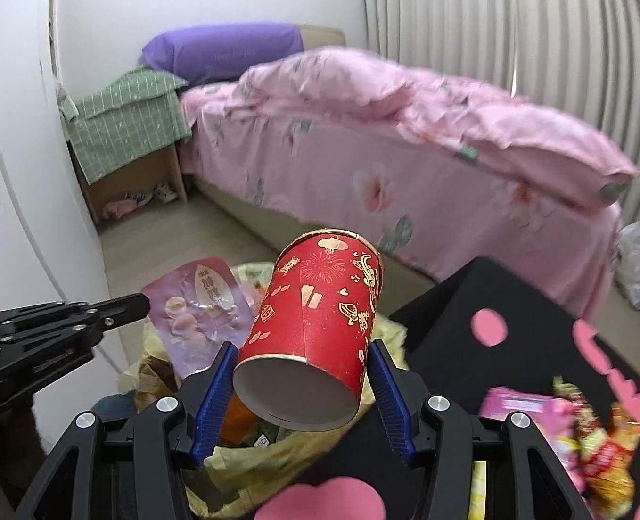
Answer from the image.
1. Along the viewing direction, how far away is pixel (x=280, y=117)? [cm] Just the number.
76.2
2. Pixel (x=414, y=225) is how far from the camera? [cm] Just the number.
57.1
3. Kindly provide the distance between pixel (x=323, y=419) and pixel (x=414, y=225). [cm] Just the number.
52.0
